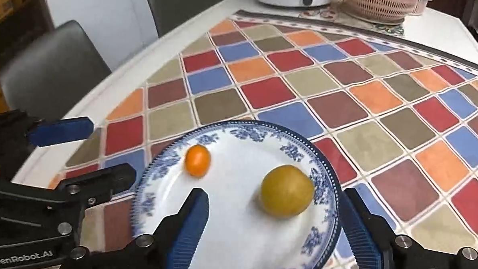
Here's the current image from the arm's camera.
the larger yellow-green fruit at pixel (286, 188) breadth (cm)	4.7
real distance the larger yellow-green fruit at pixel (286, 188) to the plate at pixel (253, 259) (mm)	72
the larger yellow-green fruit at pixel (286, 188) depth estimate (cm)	20.8
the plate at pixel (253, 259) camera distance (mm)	198
